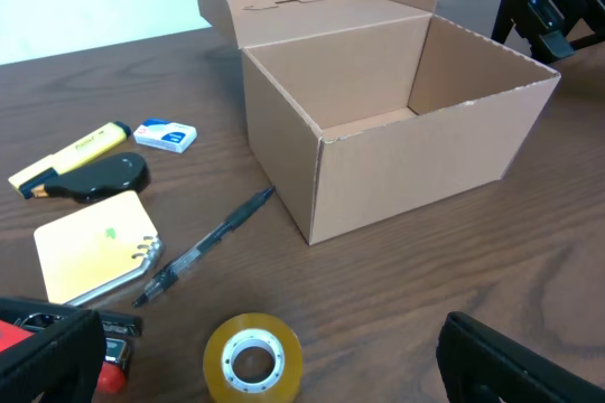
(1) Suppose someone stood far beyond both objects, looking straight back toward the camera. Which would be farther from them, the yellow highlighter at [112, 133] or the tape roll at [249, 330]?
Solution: the tape roll
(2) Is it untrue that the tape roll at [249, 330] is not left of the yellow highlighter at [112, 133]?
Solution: no
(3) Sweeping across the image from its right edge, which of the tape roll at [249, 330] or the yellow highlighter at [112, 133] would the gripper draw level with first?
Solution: the tape roll
